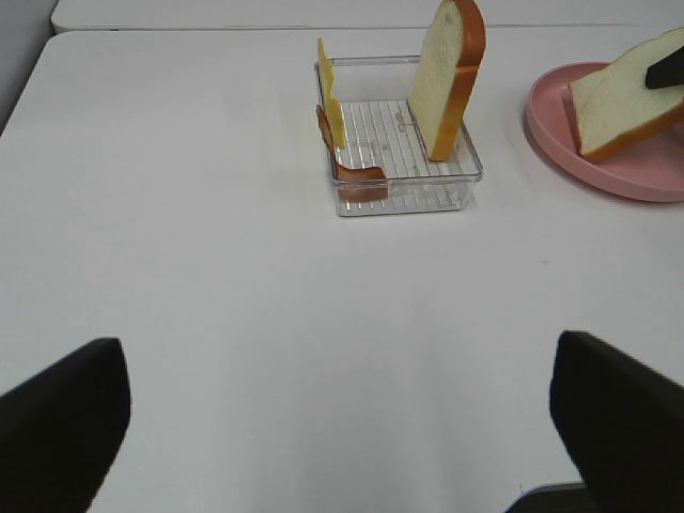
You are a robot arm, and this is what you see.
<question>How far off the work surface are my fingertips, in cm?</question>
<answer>24.3</answer>
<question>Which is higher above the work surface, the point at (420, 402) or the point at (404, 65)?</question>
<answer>point at (404, 65)</answer>
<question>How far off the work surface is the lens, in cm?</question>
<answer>35.5</answer>
